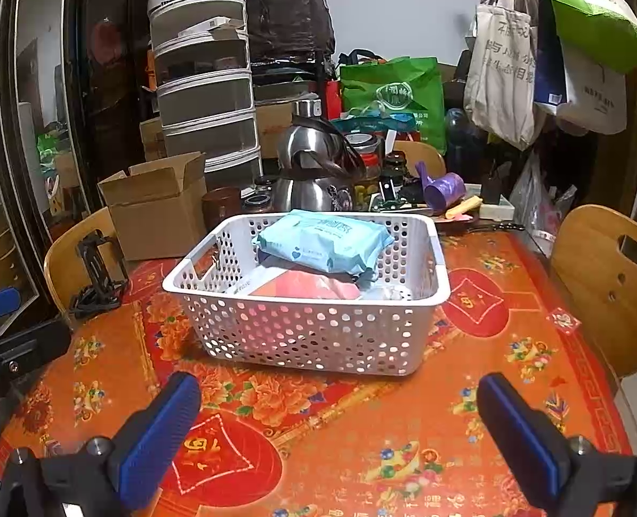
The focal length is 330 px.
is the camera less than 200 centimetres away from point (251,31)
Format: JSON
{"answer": true}
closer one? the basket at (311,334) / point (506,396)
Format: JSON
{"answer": "point (506,396)"}
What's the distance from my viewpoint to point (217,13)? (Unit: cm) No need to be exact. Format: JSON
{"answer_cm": 55}
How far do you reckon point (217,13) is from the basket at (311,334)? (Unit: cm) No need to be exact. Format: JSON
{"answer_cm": 70}
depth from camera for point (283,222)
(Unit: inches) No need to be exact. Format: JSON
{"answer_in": 16}
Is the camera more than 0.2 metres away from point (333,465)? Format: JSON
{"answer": true}
